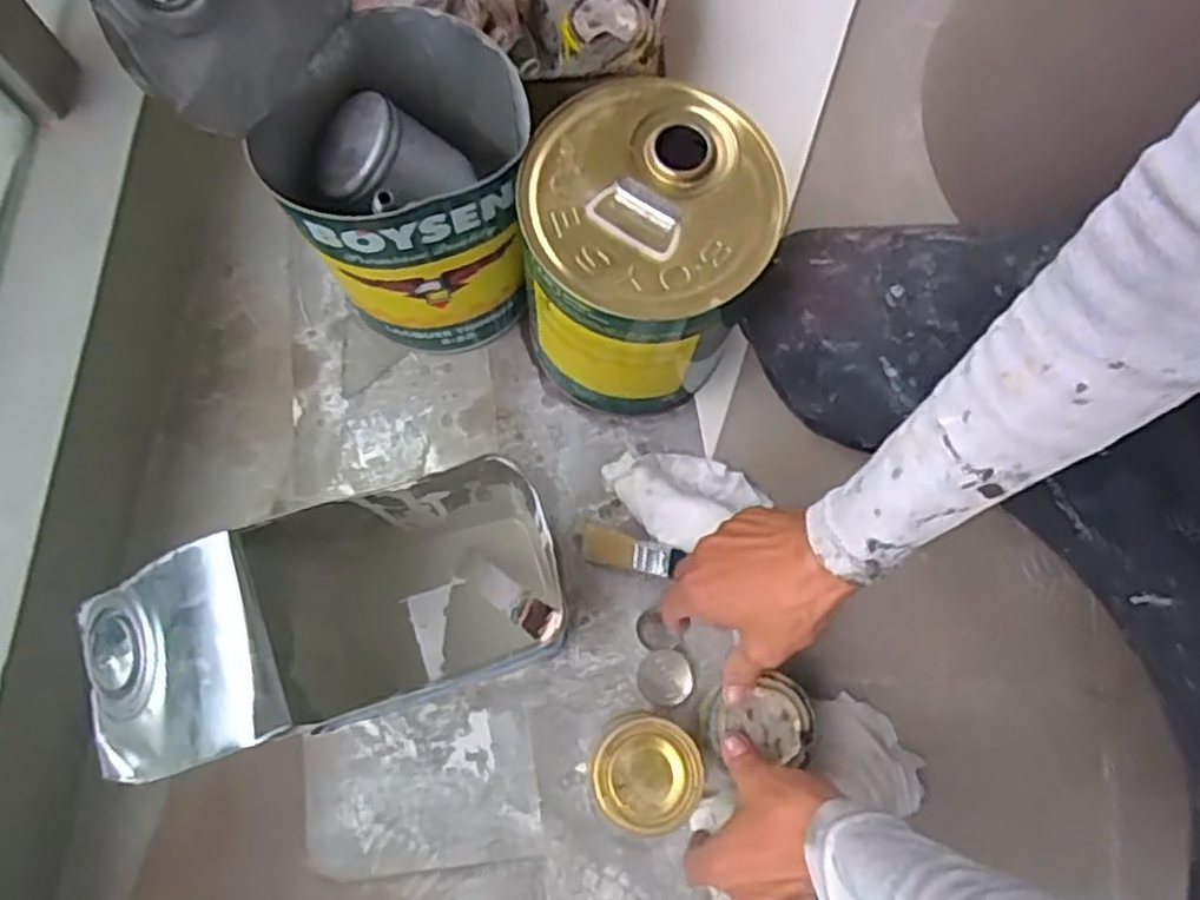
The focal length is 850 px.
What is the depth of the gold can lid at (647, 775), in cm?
55.2
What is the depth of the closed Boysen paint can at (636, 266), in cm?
60.5
